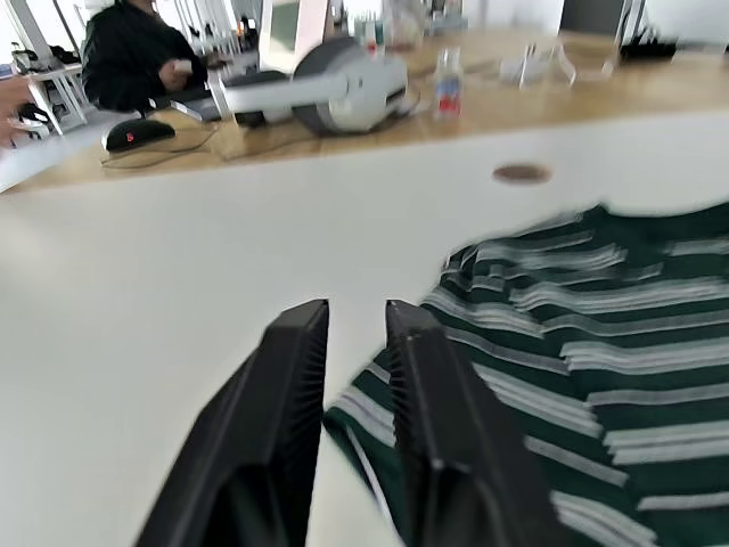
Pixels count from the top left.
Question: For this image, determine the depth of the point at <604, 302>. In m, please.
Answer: About 0.202 metres from the camera.

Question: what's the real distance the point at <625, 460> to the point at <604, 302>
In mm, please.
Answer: That's roughly 94 millimetres.

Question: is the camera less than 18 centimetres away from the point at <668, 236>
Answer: No.

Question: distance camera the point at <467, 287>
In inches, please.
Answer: That's 8.9 inches.

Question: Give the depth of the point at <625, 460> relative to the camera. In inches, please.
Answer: That's 5.6 inches.

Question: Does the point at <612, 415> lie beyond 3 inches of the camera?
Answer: Yes.

